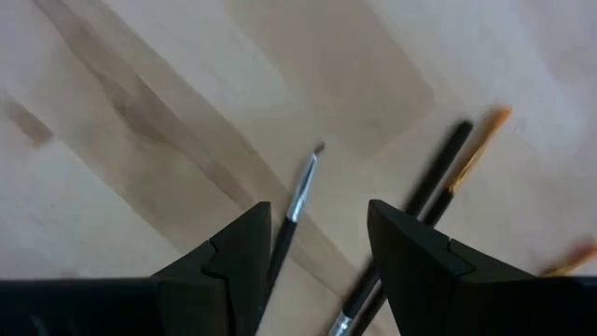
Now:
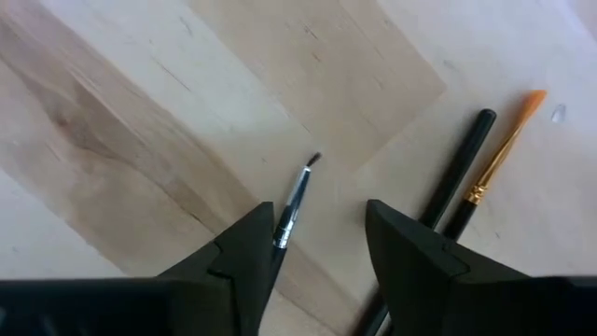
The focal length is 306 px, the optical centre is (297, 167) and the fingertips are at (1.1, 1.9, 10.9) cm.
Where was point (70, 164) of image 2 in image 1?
[126, 145]
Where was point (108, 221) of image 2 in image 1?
[155, 193]
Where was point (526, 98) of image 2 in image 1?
[496, 114]
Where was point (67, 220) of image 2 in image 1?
[120, 192]
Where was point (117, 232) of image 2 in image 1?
[161, 203]
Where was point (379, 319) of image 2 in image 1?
[371, 282]
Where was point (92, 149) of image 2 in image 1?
[146, 134]
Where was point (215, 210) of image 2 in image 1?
[246, 189]
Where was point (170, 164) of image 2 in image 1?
[209, 151]
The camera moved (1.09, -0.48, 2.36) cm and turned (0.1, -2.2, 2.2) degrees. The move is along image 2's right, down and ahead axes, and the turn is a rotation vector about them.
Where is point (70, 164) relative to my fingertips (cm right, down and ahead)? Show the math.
Same point in image 1: (126, 145)
Lens distortion: small
Without the rotation = (126, 145) rotated by (-0.1, 2.2, -2.2) degrees = (140, 152)
Shift in x = 140 - 70 = 70 px
Pixels from centre = 140 - 297 = -157 px
Depth = (focal length * move right - pixels from centre * move ahead) / shift = (306 * 1.09 - (-157) * 2.36) / 70 = (333.54 - (-370.52)) / 70 = 704.06 / 70 = 10.1 cm
Right of the camera = (x - centre x) * depth / focal length = (70 - 297) * 10.1 / 306 = -7.5 cm
Down from the camera = (y - centre y) * depth / focal length = (164 - 167) * 10.1 / 306 = -0.1 cm
Offset = (right, down, depth) - fingertips = (-7.5, -0.1, 10.1) - (1.1, 1.9, 10.9) = (-8.6, -2.0, -0.8) cm
Between the fingers? no
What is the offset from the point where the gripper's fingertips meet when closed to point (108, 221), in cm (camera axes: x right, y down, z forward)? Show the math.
Same point in image 1: (155, 193)
Lens distortion: small
Without the rotation = (155, 193) rotated by (-0.1, 2.2, -2.2) degrees = (170, 198)
Shift in x = 170 - 108 = 62 px
Pixels from centre = 170 - 297 = -127 px
Depth = (focal length * move right - pixels from centre * move ahead) / shift = (306 * 1.09 - (-127) * 2.36) / 62 = (333.54 - (-299.72)) / 62 = 633.26 / 62 = 10.2 cm
Right of the camera = (x - centre x) * depth / focal length = (108 - 297) * 10.2 / 306 = -6.3 cm
Down from the camera = (y - centre y) * depth / focal length = (221 - 167) * 10.2 / 306 = 1.8 cm
Offset = (right, down, depth) - fingertips = (-6.3, 1.8, 10.2) - (1.1, 1.9, 10.9) = (-7.4, -0.1, -0.7) cm
Between the fingers? no
